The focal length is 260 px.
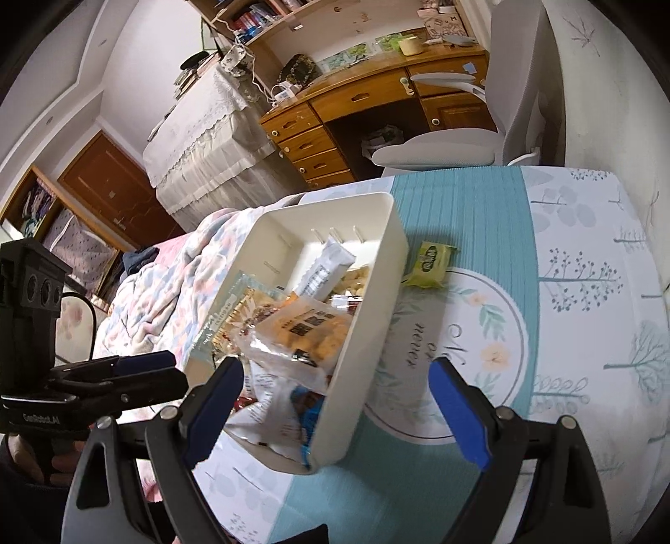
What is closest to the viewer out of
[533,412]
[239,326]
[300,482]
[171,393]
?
[171,393]

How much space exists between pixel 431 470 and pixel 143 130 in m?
3.34

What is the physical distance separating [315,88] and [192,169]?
103.0 centimetres

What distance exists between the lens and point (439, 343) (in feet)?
0.83

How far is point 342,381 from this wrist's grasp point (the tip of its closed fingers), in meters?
0.09

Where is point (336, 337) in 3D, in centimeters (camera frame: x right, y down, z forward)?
(0.0, 4.5, 23.3)

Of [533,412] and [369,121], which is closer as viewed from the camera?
[533,412]

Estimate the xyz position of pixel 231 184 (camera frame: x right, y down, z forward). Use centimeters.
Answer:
(-69.2, -68.7, 149.4)

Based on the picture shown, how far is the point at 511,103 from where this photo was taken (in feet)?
1.02

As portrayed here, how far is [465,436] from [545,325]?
0.714 ft

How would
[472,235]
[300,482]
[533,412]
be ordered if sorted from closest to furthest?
[533,412] < [300,482] < [472,235]

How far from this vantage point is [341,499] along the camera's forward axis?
210 mm

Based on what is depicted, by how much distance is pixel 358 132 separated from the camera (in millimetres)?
1332

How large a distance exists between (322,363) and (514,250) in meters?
0.26

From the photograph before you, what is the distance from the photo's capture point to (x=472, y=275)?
27.1 cm

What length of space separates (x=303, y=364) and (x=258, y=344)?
0.164 ft

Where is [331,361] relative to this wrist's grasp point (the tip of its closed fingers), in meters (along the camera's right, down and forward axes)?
(-0.006, 0.026, 0.085)

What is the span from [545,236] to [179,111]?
2034mm

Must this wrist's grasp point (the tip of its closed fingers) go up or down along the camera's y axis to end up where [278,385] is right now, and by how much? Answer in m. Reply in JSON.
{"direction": "down", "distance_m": 0.053}

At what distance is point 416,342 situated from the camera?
268 millimetres

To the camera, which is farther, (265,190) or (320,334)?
(265,190)

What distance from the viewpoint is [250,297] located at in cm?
35.2

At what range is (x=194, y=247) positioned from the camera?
3.244ft

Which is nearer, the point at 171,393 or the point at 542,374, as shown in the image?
the point at 171,393

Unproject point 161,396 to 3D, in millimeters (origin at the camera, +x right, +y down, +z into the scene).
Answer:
(-93, 57, 105)

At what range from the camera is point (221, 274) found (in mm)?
798

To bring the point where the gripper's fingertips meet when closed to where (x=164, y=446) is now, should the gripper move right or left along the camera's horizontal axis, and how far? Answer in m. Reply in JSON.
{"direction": "left", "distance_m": 0.050}
